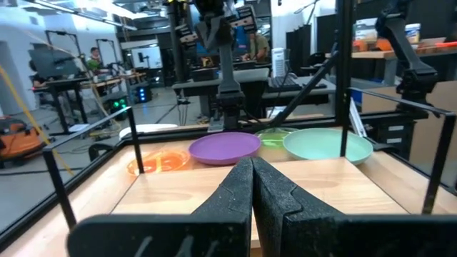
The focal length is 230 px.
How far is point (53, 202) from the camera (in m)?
0.454
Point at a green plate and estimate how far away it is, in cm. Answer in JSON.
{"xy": [272, 135], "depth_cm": 71.0}
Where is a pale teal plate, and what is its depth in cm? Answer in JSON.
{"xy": [311, 143], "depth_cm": 60.2}
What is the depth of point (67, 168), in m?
2.674
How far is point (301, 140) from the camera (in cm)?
61.3
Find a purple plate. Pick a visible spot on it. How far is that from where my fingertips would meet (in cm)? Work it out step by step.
Where the fingertips would meet: pixel (251, 171), depth ≈ 11.0 cm
Purple plate: pixel (219, 149), depth ≈ 64.0 cm
Ahead = object depth - fingertip depth = 64.0 - 11.0 = 53.0 cm
Right of the fingertips ≈ -4.0 cm
Down from the fingertips ≈ 3.2 cm
Total distance = sqrt(ahead^2 + right^2 + down^2) = sqrt(53.0^2 + (-4.0)^2 + 3.2^2) = 53.2 cm
